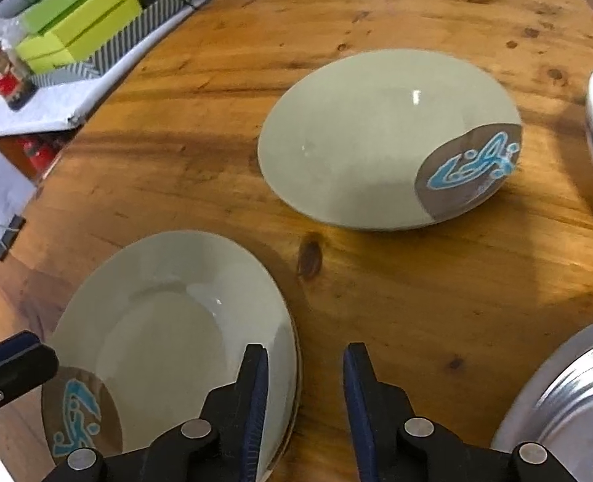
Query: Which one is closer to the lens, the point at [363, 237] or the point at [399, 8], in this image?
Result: The point at [363, 237].
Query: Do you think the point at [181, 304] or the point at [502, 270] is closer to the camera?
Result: The point at [502, 270].
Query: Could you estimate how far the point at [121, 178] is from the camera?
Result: About 281 millimetres.
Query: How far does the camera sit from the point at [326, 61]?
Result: About 281 millimetres.
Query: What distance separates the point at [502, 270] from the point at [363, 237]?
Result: About 70 millimetres.
